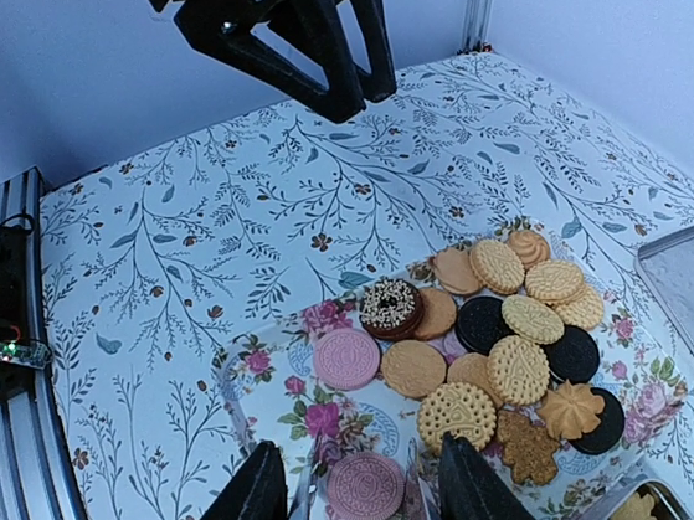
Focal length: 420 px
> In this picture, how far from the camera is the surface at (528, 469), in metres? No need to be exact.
0.22 metres
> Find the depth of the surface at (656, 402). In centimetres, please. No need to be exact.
25 centimetres
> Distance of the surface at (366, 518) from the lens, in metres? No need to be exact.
0.21 metres
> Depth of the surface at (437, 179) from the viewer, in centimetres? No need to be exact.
40 centimetres
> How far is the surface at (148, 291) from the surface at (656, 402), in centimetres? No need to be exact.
41 centimetres
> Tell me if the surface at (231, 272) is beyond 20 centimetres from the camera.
Yes
